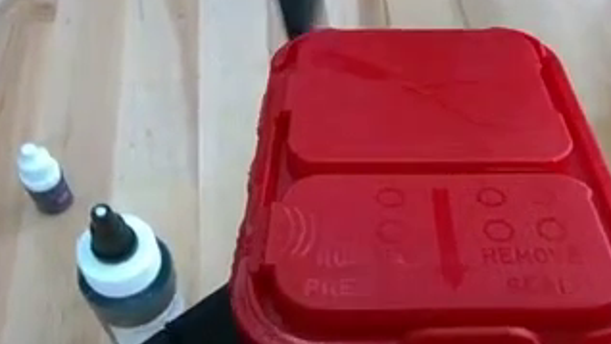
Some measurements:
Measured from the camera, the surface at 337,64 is 3.7 inches away.
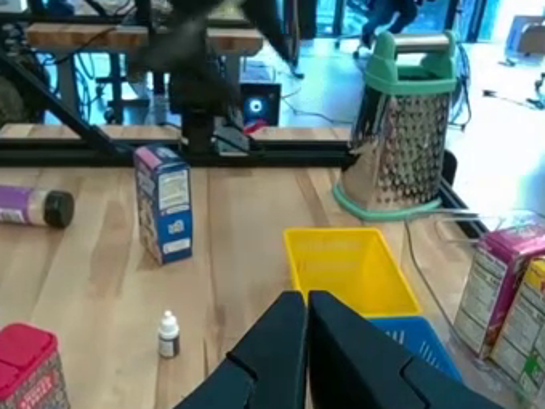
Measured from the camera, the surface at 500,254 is 18.2 inches away.
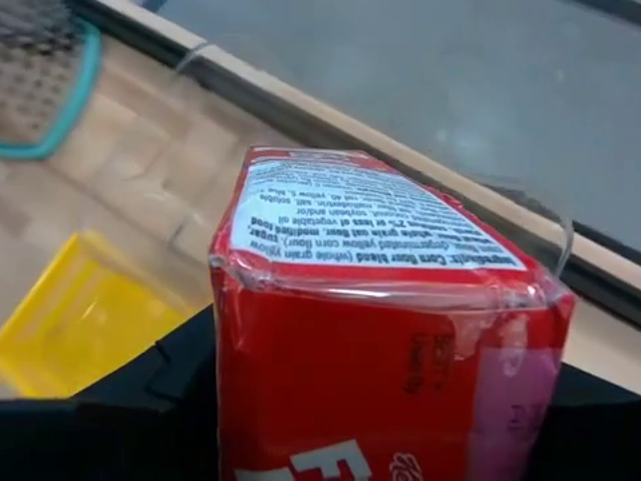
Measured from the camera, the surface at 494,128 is 49.3 inches away.
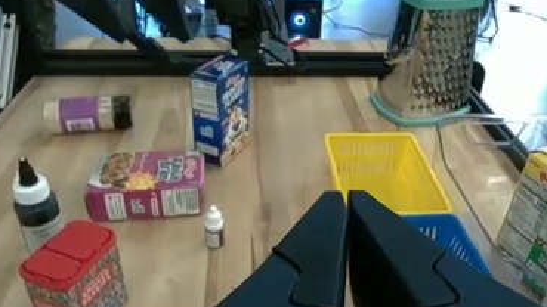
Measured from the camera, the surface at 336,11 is 128.8 inches away.
